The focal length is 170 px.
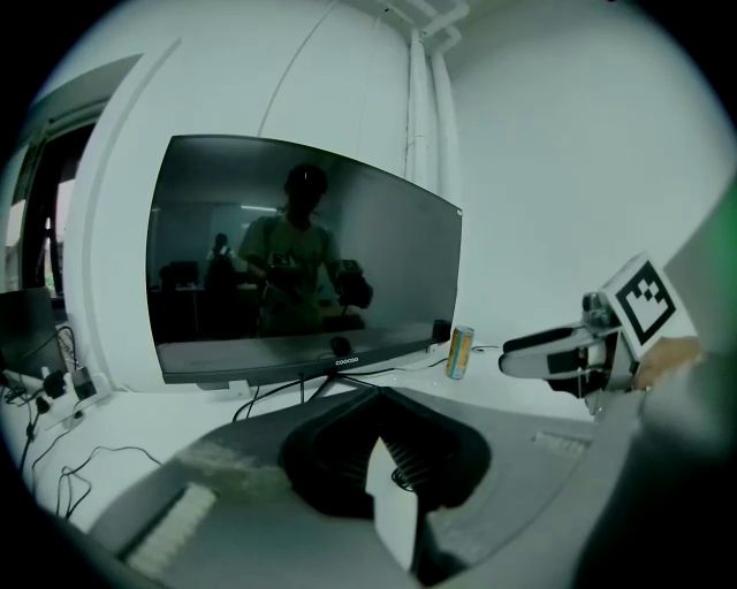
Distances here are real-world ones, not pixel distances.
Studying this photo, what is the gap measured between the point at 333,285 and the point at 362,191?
16.5cm

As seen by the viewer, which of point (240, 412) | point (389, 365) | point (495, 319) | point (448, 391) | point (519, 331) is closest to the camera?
point (240, 412)

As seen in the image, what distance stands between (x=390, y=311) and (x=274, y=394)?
30.3cm

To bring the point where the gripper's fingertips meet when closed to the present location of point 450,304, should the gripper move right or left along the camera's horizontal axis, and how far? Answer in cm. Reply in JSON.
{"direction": "right", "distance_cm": 19.8}

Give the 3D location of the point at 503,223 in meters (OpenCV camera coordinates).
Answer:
(0.561, -0.316, 0.607)

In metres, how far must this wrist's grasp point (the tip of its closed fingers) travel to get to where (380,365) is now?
0.392

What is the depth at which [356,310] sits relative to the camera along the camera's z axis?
29.6cm

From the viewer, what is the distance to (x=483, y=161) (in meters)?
0.623

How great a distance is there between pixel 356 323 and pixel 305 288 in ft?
0.353

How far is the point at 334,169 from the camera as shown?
233 mm

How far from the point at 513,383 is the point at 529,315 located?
32.4 cm

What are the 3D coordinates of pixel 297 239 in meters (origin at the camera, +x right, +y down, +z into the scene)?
(-0.106, -0.082, 0.228)

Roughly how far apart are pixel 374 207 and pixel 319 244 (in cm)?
11.8

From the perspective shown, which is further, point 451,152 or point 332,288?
point 451,152

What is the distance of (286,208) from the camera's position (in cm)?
21.2

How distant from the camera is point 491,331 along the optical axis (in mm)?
688

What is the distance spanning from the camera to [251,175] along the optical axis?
17.8 centimetres

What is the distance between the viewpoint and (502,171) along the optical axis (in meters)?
0.563

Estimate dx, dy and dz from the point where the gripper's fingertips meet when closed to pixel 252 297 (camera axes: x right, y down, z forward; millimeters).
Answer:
(-172, -53, 100)

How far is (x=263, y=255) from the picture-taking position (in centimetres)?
20.9

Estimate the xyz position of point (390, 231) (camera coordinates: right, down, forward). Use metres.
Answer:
(0.033, -0.120, 0.304)

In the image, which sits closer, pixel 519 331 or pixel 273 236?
pixel 273 236

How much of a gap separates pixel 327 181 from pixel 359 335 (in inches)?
10.35

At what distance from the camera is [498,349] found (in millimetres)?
636

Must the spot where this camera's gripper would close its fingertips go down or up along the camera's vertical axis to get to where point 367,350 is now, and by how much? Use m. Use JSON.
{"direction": "down", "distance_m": 0.049}

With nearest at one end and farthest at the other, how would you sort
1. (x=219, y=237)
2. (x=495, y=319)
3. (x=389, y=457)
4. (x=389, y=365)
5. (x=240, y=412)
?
(x=219, y=237) < (x=389, y=457) < (x=240, y=412) < (x=389, y=365) < (x=495, y=319)

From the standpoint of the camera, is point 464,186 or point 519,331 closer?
point 519,331
